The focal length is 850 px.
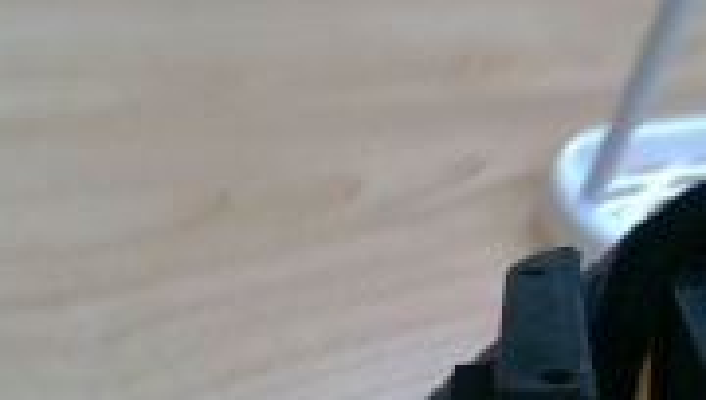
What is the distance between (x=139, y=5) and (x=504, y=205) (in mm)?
163

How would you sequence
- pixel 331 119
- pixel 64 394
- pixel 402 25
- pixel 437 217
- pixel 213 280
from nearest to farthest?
pixel 64 394, pixel 213 280, pixel 437 217, pixel 331 119, pixel 402 25

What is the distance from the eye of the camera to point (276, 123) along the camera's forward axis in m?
0.315

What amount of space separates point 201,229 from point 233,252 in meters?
0.013

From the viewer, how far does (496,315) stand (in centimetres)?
25.8

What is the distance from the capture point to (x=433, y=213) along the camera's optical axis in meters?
0.290

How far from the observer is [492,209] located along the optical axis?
0.966 ft

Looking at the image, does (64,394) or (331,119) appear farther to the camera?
(331,119)

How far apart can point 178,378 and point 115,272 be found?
4.1 centimetres

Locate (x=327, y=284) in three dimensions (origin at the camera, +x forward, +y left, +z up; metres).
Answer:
(0.260, 0.007, -0.025)

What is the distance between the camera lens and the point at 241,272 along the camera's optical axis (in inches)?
10.20

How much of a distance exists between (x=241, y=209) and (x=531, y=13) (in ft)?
0.647

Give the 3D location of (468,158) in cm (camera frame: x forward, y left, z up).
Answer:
(31.6, -4.3, 1.5)

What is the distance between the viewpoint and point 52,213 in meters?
0.268

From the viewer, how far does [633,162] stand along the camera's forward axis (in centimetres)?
30.3

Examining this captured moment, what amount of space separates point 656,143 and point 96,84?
0.645 feet

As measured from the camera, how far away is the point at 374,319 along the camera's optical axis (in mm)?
252

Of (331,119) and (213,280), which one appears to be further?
(331,119)

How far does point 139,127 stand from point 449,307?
0.395 feet

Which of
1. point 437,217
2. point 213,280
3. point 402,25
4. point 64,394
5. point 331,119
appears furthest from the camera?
point 402,25

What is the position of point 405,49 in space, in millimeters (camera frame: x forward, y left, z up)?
(364, -23, 63)

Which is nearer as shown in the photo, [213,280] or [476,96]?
[213,280]

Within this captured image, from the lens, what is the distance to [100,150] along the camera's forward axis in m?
0.291
